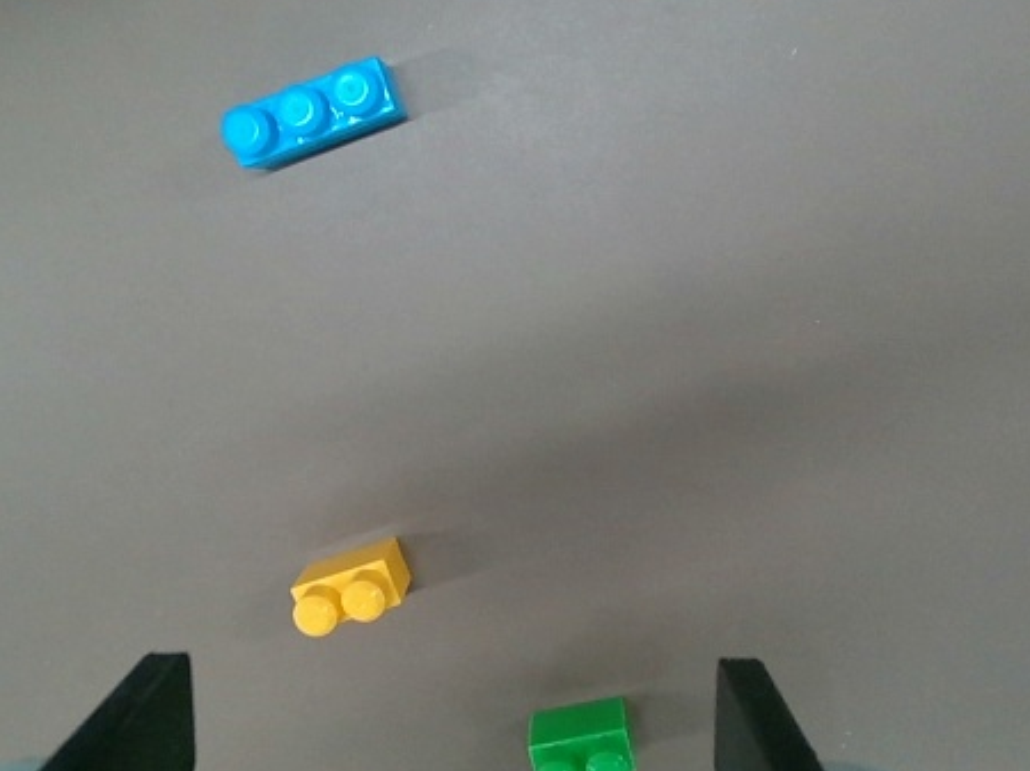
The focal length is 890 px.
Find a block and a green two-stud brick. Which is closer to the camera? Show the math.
Block: pixel (353, 101), depth ≈ 47.8 cm
Green two-stud brick: pixel (577, 742), depth ≈ 54.9 cm
Comparison: 47.8 < 54.9
Closer to the camera: block
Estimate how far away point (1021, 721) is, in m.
0.569
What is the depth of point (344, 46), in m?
0.524
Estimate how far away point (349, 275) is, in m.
0.546
